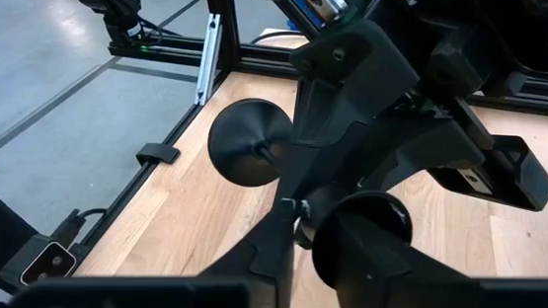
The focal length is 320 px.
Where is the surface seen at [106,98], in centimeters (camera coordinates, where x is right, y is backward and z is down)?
(-114.3, -216.8, -37.9)

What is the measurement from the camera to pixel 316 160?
0.118 meters

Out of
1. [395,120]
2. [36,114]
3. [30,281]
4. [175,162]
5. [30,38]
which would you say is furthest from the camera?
[30,38]

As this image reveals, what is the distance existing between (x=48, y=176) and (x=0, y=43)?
2080 millimetres

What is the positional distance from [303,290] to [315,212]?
0.782 feet

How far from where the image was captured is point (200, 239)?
362 mm

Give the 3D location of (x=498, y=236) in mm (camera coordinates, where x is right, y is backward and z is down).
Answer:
(244, -340, 90)

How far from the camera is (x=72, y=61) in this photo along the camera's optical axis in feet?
8.436

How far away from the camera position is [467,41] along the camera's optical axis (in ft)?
0.374

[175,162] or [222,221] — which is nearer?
[222,221]

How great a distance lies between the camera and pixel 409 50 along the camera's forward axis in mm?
121

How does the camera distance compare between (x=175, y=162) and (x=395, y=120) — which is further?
(x=175, y=162)

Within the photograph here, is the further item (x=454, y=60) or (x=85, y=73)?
(x=85, y=73)

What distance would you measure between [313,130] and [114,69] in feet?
8.891

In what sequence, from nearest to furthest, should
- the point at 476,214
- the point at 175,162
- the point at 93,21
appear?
the point at 476,214 < the point at 175,162 < the point at 93,21

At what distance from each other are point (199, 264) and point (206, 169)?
5.45 inches

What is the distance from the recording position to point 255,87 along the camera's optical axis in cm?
57.2

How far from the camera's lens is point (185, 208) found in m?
0.394

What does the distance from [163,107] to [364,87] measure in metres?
2.096

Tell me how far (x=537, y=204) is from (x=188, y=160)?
0.394m

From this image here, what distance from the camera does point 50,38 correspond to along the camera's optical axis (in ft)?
9.465

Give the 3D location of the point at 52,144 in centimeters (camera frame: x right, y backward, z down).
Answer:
(-129.4, -185.6, -5.5)

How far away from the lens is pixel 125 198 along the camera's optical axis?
41.1cm
